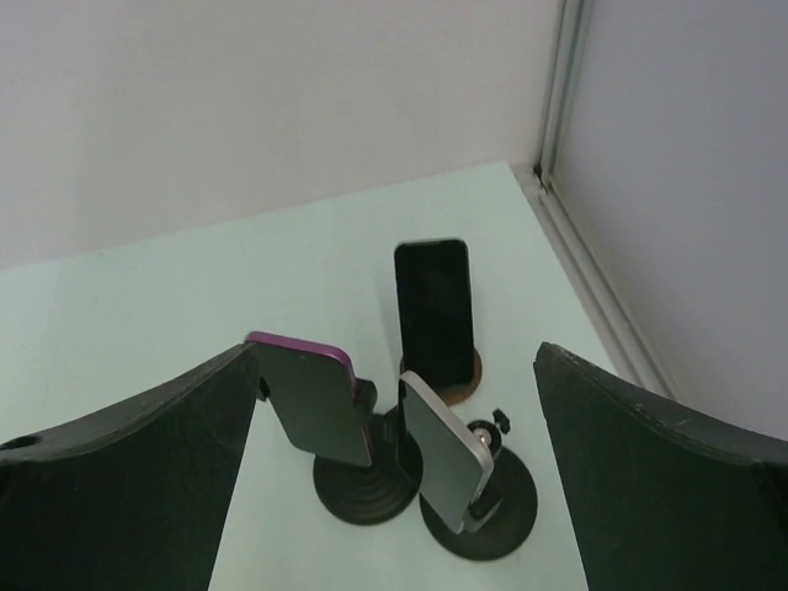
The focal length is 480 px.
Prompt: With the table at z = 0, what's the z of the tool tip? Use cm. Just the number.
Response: 36.6

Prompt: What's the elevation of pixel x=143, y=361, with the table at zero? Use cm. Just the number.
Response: 0.0

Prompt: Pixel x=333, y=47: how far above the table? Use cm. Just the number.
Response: 21.1

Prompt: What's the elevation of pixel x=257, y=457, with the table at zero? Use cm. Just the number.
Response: 0.0

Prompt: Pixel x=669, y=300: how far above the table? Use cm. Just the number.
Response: 5.2

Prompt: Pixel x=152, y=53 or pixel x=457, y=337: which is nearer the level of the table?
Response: pixel x=457, y=337

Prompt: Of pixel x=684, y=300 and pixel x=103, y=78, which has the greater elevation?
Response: pixel x=103, y=78

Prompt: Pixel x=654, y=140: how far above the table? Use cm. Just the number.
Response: 16.7

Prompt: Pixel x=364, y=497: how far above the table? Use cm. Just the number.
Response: 1.5

